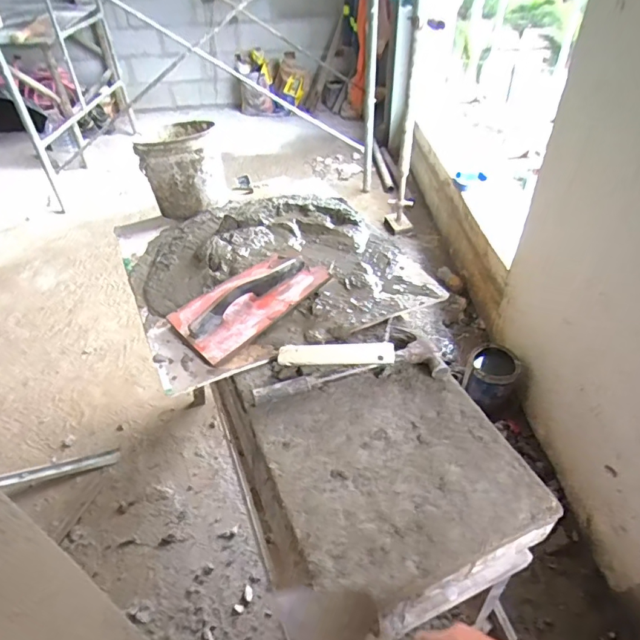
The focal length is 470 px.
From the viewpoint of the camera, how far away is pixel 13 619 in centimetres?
30.0

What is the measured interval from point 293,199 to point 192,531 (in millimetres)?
1027

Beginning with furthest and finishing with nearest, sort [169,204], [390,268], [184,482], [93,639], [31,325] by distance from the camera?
[31,325] → [184,482] → [169,204] → [390,268] → [93,639]

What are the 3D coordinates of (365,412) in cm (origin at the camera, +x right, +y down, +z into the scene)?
(7.1, 14.6, 74.7)

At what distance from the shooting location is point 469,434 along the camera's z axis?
709 millimetres

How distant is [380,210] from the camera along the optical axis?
9.473 feet

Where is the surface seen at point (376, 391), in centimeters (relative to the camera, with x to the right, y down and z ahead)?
(9.4, 11.8, 78.1)

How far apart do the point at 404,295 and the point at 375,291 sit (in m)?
0.060

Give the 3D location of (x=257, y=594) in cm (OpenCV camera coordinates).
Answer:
(-17.1, 75.7, 129.6)

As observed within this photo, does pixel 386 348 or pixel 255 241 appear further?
pixel 255 241

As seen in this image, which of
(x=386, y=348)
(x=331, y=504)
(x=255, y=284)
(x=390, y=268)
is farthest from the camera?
(x=390, y=268)

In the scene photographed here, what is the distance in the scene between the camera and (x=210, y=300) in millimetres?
906

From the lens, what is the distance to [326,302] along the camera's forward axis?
0.916 m

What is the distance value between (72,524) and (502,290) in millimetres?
1695

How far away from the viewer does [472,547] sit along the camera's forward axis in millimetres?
588

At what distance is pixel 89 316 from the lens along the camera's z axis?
2.200 meters

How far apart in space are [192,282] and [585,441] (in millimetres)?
1162

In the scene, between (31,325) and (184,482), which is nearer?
(184,482)

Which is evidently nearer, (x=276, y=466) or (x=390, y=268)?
(x=276, y=466)

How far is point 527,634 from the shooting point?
121.4cm

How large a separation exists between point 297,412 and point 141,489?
105.2 centimetres

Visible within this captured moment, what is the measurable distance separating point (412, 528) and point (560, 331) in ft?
3.287

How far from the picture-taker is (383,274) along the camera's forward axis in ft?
3.259
